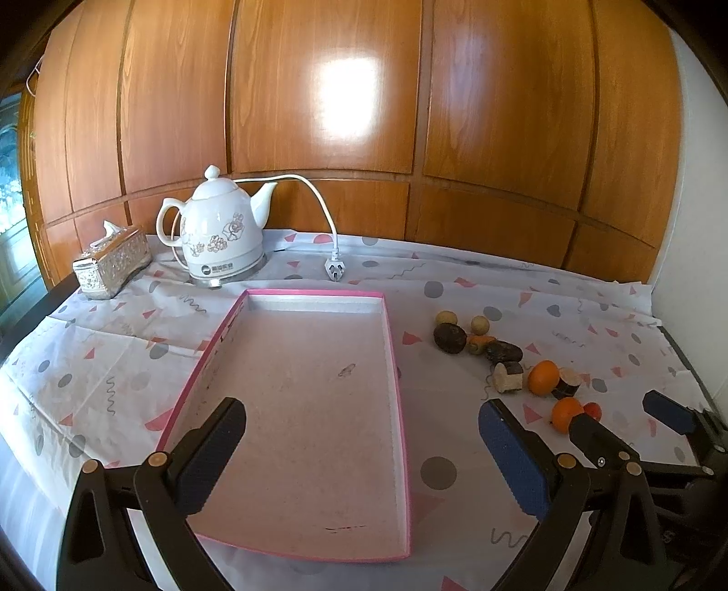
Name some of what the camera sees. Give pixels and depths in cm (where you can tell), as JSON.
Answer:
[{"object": "shallow pink-rimmed tray", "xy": [389, 365], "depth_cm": 26.8}, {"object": "silver tissue box", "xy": [112, 264]}, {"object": "white floral kettle", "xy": [217, 237], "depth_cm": 38.4}]

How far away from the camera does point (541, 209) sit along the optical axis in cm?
47.2

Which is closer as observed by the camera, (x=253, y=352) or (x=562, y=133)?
(x=253, y=352)

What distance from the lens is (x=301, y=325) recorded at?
341mm

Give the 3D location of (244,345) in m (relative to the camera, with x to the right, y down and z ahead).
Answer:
(-0.135, 0.034, 0.303)

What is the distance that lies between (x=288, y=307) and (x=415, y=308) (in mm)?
175

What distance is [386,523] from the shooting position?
15.6 cm

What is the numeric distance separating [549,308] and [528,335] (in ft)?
0.34

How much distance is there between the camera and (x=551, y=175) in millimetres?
422

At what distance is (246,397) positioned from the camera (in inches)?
9.61

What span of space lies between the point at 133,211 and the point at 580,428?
0.93 m

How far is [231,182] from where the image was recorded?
399 millimetres

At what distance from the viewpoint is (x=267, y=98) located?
15.62 inches

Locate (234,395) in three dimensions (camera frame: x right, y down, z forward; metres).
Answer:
(-0.123, 0.077, 0.243)

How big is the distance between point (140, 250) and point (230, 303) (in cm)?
34.2

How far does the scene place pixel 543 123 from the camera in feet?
1.19

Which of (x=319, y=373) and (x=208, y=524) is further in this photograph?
(x=319, y=373)

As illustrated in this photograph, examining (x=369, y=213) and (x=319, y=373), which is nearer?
(x=319, y=373)
